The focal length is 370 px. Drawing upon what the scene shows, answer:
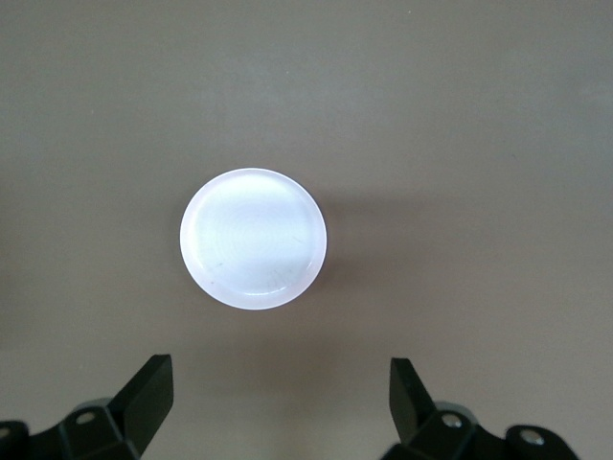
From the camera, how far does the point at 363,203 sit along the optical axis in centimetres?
48.6

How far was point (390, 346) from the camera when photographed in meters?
0.532

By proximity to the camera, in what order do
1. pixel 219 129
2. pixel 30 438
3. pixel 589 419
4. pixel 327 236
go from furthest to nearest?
pixel 589 419
pixel 327 236
pixel 219 129
pixel 30 438

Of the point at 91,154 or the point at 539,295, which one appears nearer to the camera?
the point at 91,154

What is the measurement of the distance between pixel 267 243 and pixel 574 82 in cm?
43.9

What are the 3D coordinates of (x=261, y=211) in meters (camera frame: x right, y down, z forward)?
(-0.062, -0.026, 0.481)

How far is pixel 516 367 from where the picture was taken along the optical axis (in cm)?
54.7

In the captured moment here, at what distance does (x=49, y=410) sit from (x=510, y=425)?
2.275ft

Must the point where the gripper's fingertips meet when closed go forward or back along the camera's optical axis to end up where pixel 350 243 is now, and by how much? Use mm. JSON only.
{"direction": "forward", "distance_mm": 333}

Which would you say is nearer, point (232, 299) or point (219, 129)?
point (219, 129)

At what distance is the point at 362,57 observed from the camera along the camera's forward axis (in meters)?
0.447

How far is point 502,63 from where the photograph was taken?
45.4cm

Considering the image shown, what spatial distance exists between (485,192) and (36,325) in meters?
0.635

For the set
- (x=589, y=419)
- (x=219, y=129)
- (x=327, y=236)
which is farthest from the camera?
(x=589, y=419)

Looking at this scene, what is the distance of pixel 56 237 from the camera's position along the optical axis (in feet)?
1.579

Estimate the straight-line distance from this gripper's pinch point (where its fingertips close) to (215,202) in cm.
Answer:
34.5

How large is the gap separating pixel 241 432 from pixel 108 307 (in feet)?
0.883

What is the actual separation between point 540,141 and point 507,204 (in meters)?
0.090

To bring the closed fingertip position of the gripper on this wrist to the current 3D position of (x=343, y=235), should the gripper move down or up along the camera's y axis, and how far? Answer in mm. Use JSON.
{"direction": "up", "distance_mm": 55}

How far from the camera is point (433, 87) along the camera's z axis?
457mm

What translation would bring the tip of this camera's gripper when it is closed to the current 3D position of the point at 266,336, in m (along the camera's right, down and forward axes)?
(-0.049, 0.089, 0.359)

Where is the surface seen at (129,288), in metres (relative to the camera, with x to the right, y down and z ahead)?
(-0.243, 0.078, 0.500)

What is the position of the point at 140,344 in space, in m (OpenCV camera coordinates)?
(-0.237, 0.159, 0.518)

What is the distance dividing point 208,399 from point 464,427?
1.693 feet

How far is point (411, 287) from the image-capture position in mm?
514

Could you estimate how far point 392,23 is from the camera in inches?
17.30

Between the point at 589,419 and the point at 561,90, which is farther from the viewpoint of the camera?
the point at 589,419
